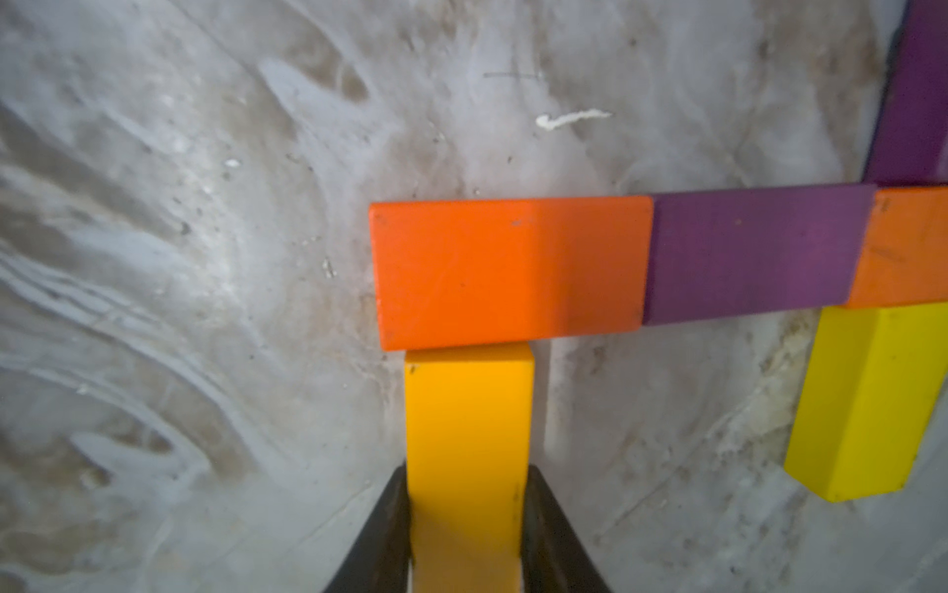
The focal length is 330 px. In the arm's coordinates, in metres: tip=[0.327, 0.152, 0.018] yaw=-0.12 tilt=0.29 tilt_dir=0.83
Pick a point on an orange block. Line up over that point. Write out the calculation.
Orange block: at (501, 270)
Spot straight below the gripper: (469, 483)
Error right in the image ≈ 0.005 m
Error up in the image ≈ 0.060 m
Image right, in the arm's axes = (cos(yaw), sin(yaw)) = (cos(-0.12), sin(-0.12)) = (0.993, -0.120)
Image up, in the arm's axes = (-sin(yaw), cos(yaw)) = (0.120, 0.993)
Move = error right × image right + error up × image up = 0.005 × (0.993, -0.120) + 0.060 × (0.120, 0.993) = (0.012, 0.059) m
Target = tip + move = (0.327, 0.152) + (0.012, 0.059) = (0.339, 0.211) m
Length of the move = √(0.012² + 0.059²) = 0.060 m
Lined up to begin with (within 0.02 m)? 0.060 ≥ 0.02, so no
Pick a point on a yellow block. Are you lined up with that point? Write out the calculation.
Yellow block: at (469, 388)
Spot straight below the gripper: (469, 483)
Error right in the image ≈ -0.002 m
Error up in the image ≈ 0.035 m
Image right, in the arm's axes = (cos(yaw), sin(yaw)) = (cos(-0.12), sin(-0.12)) = (0.993, -0.120)
Image up, in the arm's axes = (-sin(yaw), cos(yaw)) = (0.120, 0.993)
Move = error right × image right + error up × image up = -0.002 × (0.993, -0.120) + 0.035 × (0.120, 0.993) = (0.002, 0.035) m
Target = tip + move = (0.327, 0.152) + (0.002, 0.035) = (0.329, 0.187) m
Length of the move = √(0.002² + 0.035²) = 0.035 m
Lined up (within 0.02 m)? 0.035 ≥ 0.02, so no
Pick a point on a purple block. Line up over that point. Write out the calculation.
Purple block: at (748, 250)
Spot straight below the gripper: (469, 483)
Error right in the image ≈ 0.064 m
Error up in the image ≈ 0.063 m
Image right, in the arm's axes = (cos(yaw), sin(yaw)) = (cos(-0.12), sin(-0.12)) = (0.993, -0.120)
Image up, in the arm's axes = (-sin(yaw), cos(yaw)) = (0.120, 0.993)
Move = error right × image right + error up × image up = 0.064 × (0.993, -0.120) + 0.063 × (0.120, 0.993) = (0.071, 0.055) m
Target = tip + move = (0.327, 0.152) + (0.071, 0.055) = (0.398, 0.207) m
Length of the move = √(0.071² + 0.055²) = 0.090 m
Lined up to begin with (within 0.02 m)? 0.090 ≥ 0.02, so no
